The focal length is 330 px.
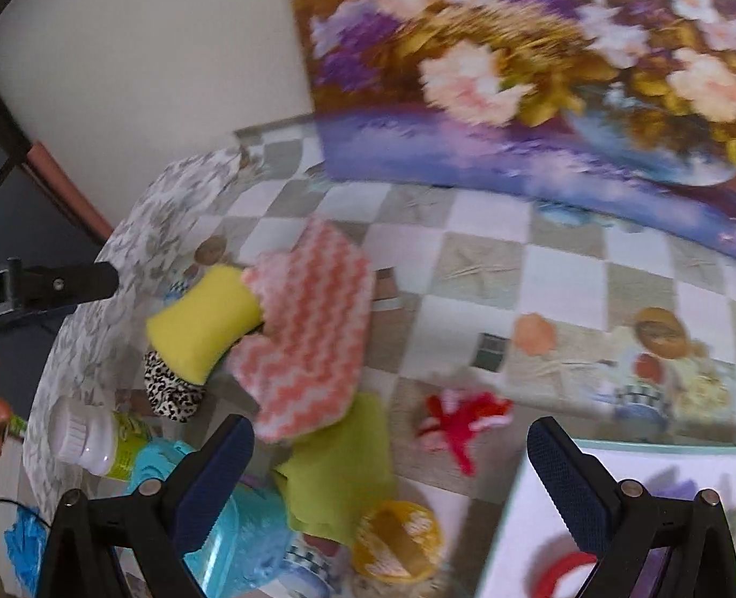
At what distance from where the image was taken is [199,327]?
220 mm

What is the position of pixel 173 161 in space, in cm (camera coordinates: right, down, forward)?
(-41.5, -29.6, 56.7)

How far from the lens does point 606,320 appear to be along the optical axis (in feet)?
0.60

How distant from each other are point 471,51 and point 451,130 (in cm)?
7.3

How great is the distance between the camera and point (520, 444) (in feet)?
0.54

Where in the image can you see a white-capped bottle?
(93, 441)

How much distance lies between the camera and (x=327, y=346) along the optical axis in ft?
0.72

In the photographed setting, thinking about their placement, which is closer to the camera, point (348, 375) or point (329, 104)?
point (348, 375)

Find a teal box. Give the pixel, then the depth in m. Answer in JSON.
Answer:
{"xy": [243, 527], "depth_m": 0.116}

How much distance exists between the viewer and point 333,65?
24.2cm

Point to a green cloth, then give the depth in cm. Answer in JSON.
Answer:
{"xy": [339, 479], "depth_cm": 17.4}

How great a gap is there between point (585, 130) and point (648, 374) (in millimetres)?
186

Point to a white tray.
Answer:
(650, 479)

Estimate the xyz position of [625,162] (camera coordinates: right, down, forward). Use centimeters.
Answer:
(20.2, -11.4, 18.5)

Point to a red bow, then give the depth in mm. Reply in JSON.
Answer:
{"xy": [462, 420], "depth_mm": 162}

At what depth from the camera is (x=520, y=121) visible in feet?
0.70

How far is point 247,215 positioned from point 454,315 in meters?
0.26

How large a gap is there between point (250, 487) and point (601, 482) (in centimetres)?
16.6

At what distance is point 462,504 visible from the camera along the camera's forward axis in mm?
156

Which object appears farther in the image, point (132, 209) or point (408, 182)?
point (132, 209)

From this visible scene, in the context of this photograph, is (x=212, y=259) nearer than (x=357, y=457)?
No

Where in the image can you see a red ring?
(564, 586)

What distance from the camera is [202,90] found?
0.41m
